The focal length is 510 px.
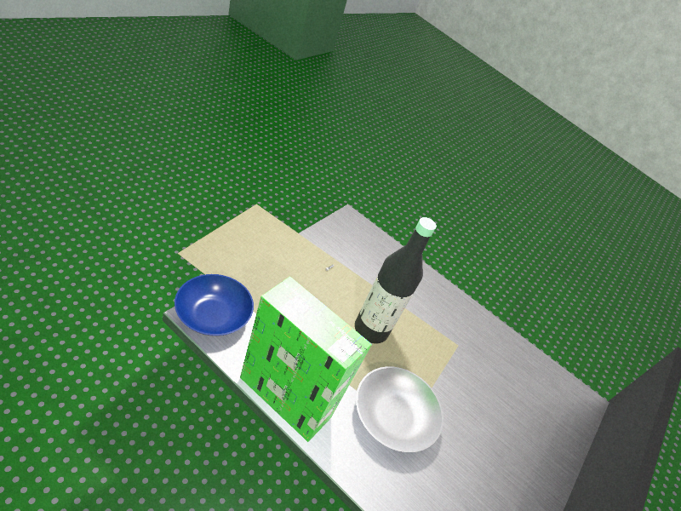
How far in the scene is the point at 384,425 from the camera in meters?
0.910

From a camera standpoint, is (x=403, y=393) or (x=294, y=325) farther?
(x=403, y=393)

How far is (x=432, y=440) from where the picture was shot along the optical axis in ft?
2.906

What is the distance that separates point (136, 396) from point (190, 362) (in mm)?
183

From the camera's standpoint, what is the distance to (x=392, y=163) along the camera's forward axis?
2684mm

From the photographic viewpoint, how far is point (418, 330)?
3.592 feet

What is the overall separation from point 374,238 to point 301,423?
0.551 m

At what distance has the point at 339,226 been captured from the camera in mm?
1259

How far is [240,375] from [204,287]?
0.200m

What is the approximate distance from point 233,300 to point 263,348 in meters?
0.222

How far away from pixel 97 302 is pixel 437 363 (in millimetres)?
1140

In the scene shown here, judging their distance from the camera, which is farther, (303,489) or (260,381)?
(303,489)

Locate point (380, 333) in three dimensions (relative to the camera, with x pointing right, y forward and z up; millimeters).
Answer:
(80, 1013, -155)

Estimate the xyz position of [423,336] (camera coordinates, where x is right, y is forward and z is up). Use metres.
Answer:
(0.177, 1.086, -0.173)

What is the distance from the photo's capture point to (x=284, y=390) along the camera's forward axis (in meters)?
0.824

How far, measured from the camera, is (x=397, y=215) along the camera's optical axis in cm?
238.7

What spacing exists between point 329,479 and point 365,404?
5.77 inches

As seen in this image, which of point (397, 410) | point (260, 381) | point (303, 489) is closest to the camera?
point (260, 381)

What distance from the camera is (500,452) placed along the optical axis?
94.2 cm

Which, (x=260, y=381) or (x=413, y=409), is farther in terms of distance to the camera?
(x=413, y=409)

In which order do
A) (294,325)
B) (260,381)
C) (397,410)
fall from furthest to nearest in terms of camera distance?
(397,410)
(260,381)
(294,325)

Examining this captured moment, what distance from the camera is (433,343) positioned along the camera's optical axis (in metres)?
1.080

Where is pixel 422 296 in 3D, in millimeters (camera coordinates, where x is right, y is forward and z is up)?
(188, 1169, -95)
